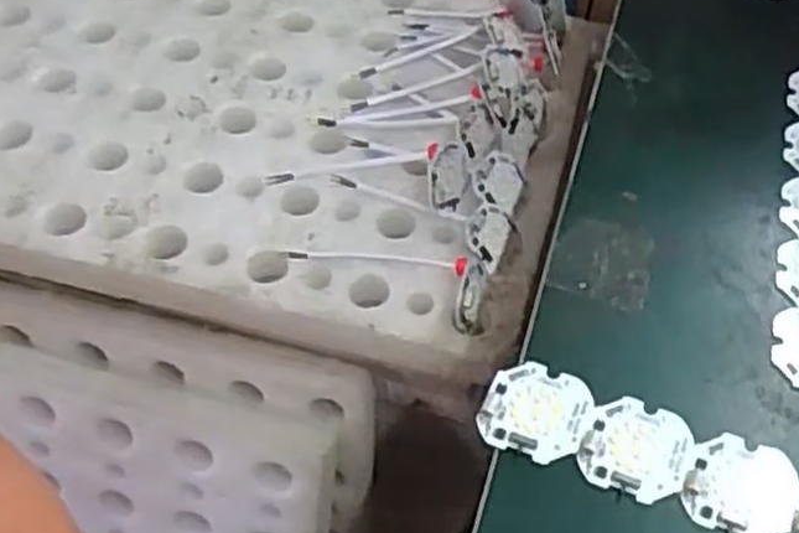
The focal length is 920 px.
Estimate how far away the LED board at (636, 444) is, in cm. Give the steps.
Edge pixels: (584, 432), (687, 472)
Real size ≈ 4.9 cm
Size in pixels = √((687 − 584)² + (472 − 432)²) = 110 px
Distance = focal length × real size ÷ size in pixels = 920 × 4.9 ÷ 110 = 41.0 cm
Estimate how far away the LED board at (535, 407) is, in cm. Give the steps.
Edge pixels: (485, 394), (585, 431)
Real size ≈ 4.8 cm
Size in pixels = √((585 − 485)² + (431 − 394)²) = 107 px
Distance = focal length × real size ÷ size in pixels = 920 × 4.8 ÷ 107 = 41.3 cm
